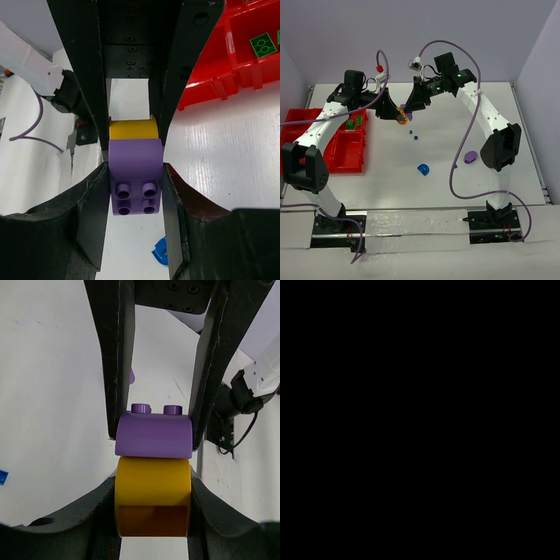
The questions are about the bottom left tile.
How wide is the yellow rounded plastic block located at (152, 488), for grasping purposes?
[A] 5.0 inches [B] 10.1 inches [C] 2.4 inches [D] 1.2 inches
D
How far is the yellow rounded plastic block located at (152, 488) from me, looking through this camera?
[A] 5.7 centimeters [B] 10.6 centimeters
B
